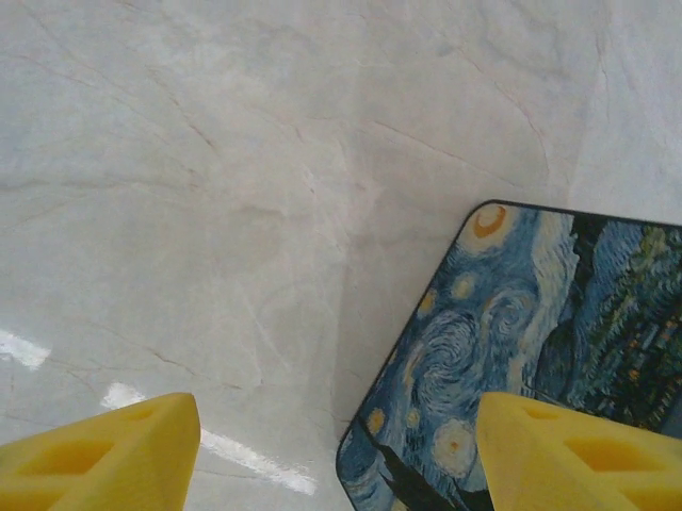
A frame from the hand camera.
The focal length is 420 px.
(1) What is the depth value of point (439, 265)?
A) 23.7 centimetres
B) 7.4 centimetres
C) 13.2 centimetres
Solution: A
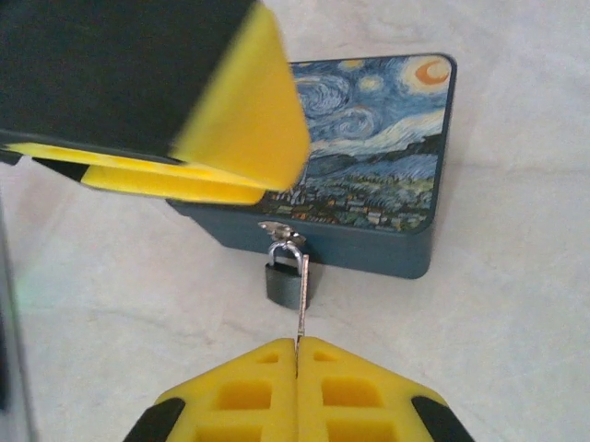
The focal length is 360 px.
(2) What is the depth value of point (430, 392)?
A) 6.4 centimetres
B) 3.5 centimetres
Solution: A
